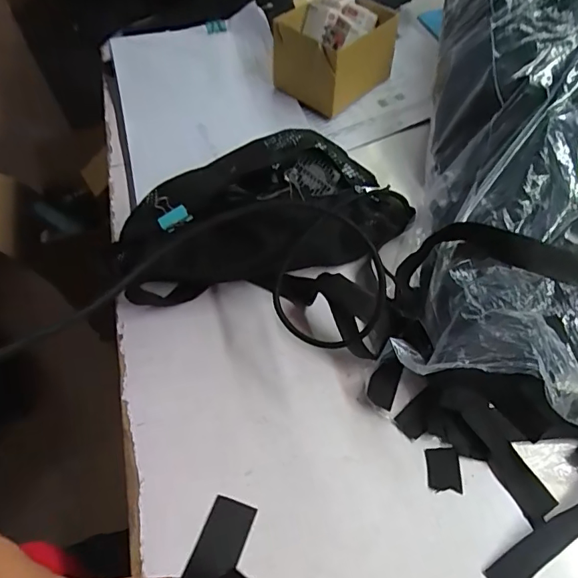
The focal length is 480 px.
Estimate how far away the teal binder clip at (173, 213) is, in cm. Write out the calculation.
Opposite edges: (166, 196), (166, 232)
Actual size ≈ 3.0 cm
Size in pixels = 232 − 196 = 36 px
Distance = focal length × actual size ÷ size in pixels = 480 × 3.0 ÷ 36 = 40.0 cm
